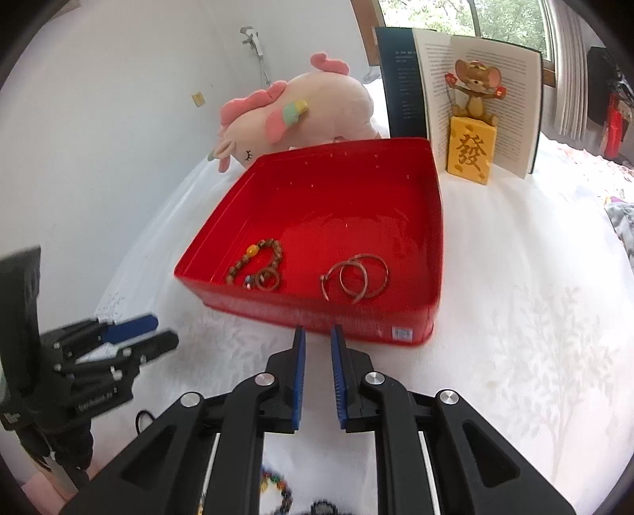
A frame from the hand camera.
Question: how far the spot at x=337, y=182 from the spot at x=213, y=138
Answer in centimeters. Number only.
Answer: 141.1

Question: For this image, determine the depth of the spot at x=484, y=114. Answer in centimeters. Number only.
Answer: 21.0

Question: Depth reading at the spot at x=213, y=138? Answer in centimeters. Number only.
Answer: 132.1

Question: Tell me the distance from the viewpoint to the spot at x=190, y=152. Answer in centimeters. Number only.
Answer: 119.0

